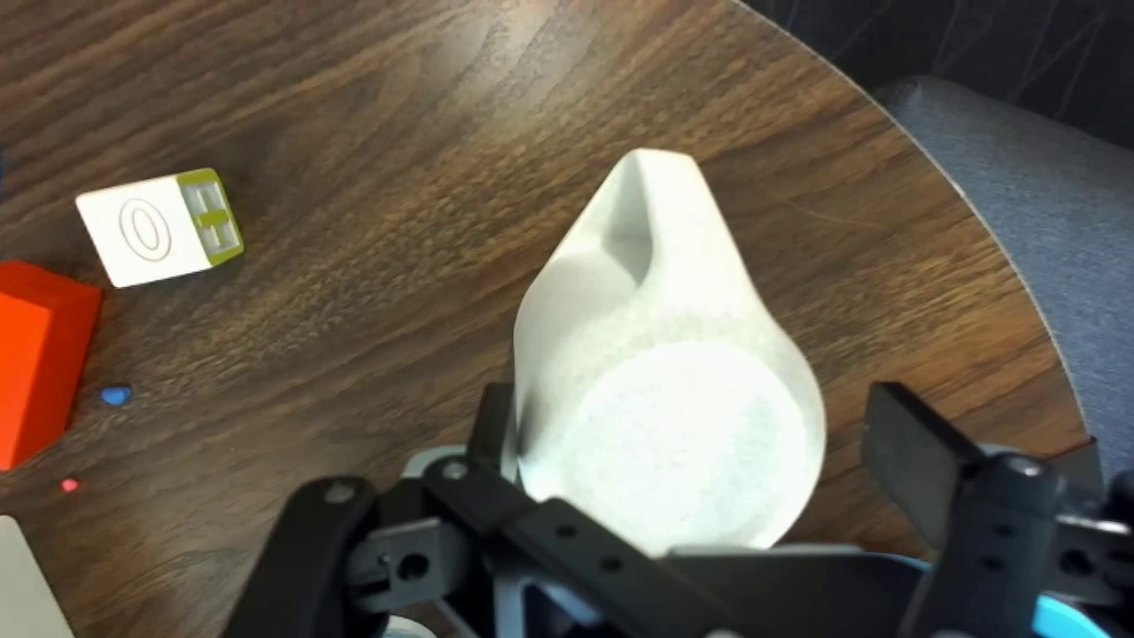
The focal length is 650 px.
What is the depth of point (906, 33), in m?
1.31
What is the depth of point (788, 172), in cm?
24.9
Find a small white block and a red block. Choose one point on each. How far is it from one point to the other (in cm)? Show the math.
Small white block: at (159, 229), depth ≈ 20.5 cm
Red block: at (39, 359), depth ≈ 21.4 cm
Offset across the image ≈ 6.2 cm
Depth offset = 21.4 − 20.5 = 0.9 cm
Total distance = √(offset across the image² + depth offset²) = √(6.2² + 0.9²) = 6.3 cm
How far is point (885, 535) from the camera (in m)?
0.30
